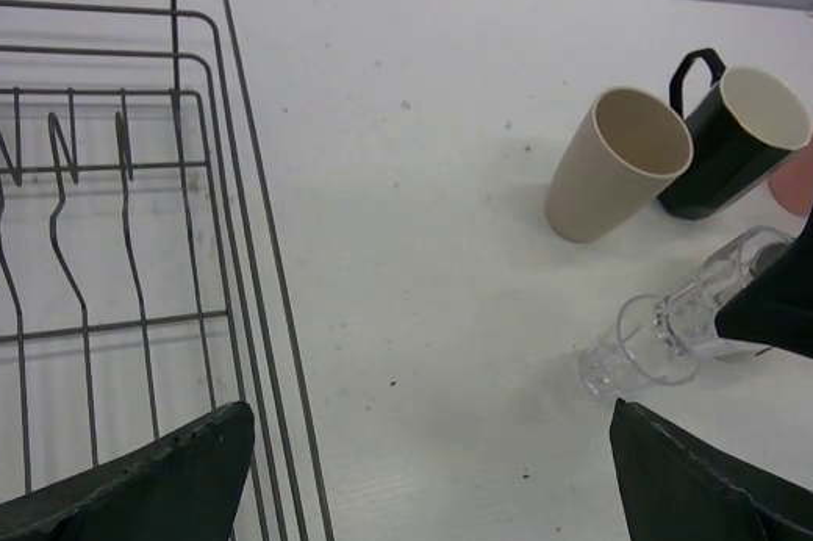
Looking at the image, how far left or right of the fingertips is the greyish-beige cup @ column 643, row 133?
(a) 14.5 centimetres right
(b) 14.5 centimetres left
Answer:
(a)
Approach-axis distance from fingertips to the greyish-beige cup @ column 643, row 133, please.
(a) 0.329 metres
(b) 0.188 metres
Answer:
(a)
